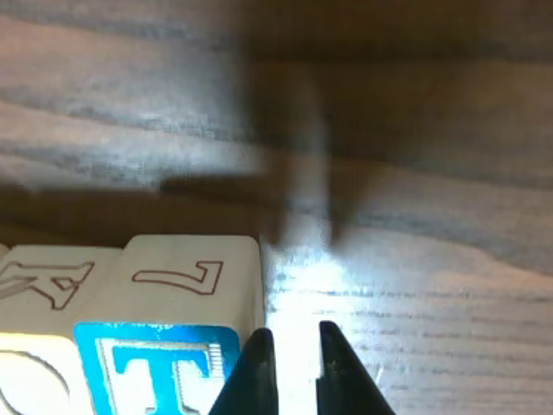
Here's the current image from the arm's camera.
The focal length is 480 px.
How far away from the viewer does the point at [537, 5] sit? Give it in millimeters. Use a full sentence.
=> The point at [537, 5] is at a depth of 84 mm.
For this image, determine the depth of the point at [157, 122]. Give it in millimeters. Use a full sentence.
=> From the viewpoint of this photo, the point at [157, 122] is 100 mm away.
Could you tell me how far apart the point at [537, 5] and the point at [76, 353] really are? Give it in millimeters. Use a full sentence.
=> Taking depth into account, the point at [537, 5] and the point at [76, 353] are 104 mm apart.
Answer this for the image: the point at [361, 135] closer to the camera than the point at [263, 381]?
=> No
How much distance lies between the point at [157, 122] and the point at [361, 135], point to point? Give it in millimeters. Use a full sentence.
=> Between the point at [157, 122] and the point at [361, 135], the distance is 42 mm.
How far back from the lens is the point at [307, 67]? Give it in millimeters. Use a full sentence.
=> From where the picture was taken, the point at [307, 67] is about 92 mm away.
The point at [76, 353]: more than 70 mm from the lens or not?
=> Yes
